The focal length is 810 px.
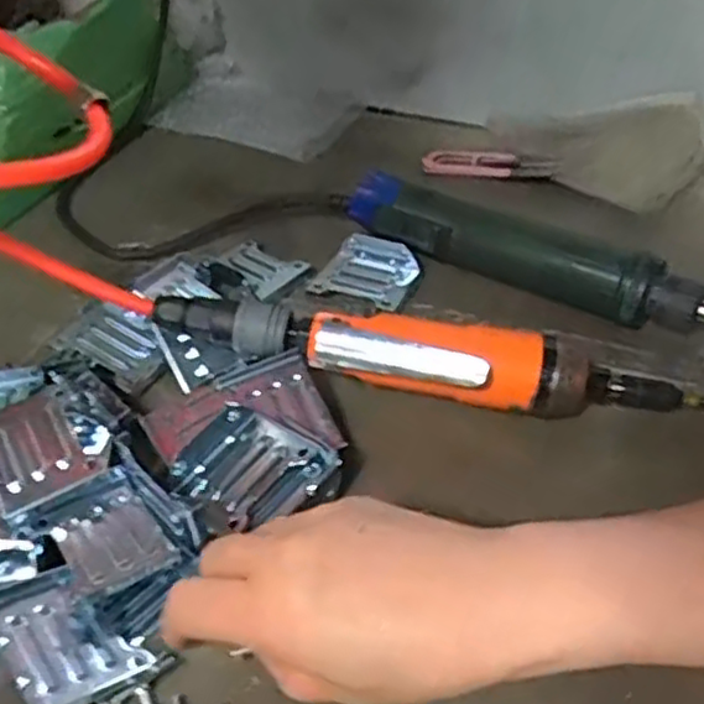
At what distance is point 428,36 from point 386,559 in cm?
49.6

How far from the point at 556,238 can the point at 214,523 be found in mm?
262

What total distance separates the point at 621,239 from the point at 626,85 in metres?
0.18

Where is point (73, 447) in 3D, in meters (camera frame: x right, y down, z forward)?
(-0.125, 0.043, 0.362)

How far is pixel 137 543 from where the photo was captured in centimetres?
34.0

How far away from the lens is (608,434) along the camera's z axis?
1.311 ft

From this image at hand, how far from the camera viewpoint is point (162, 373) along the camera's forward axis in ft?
1.46

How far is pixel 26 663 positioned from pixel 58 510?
69 millimetres

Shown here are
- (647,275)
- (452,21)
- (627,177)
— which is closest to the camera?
(647,275)

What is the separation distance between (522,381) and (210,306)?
0.16 meters

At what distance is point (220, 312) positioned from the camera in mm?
415

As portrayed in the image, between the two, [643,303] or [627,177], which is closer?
[643,303]

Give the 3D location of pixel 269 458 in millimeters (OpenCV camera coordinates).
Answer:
(-38, 49, 371)

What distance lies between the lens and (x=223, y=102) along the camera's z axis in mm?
691

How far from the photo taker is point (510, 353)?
395mm

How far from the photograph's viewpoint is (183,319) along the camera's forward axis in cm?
41.3

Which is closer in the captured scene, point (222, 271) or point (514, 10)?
point (222, 271)

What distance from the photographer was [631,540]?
0.27m

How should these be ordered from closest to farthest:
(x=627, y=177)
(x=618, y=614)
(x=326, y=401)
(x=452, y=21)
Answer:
(x=618, y=614), (x=326, y=401), (x=627, y=177), (x=452, y=21)

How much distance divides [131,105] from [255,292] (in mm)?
241

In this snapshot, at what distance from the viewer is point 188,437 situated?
0.40m

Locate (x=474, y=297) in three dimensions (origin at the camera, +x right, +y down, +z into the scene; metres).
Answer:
(0.074, -0.033, 0.490)

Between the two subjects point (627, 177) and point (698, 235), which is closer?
point (698, 235)
